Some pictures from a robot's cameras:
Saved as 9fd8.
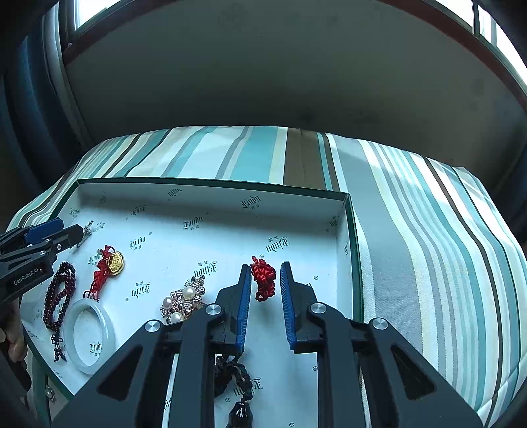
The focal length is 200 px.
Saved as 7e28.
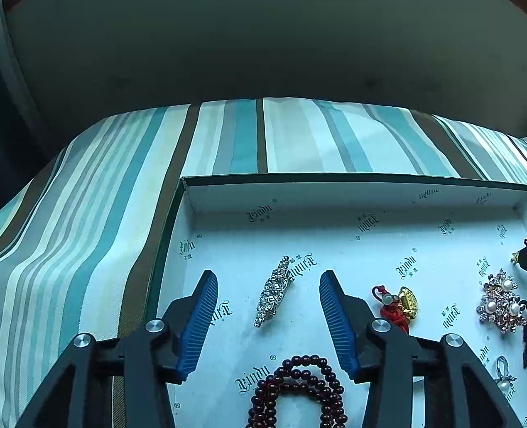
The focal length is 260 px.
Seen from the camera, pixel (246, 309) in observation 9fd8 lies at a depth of 8 cm.
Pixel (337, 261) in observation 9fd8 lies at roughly 15 cm from the camera.
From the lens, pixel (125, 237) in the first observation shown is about 17 cm away.
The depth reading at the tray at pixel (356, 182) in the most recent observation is 16 cm.
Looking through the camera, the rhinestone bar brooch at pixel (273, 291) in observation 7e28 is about 14 cm away.
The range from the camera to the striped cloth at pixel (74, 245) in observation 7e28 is 18 cm.
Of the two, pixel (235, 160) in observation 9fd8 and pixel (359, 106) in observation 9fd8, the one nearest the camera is pixel (235, 160) in observation 9fd8.
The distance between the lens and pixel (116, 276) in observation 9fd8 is 14 cm.
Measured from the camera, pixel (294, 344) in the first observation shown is 6 cm away.
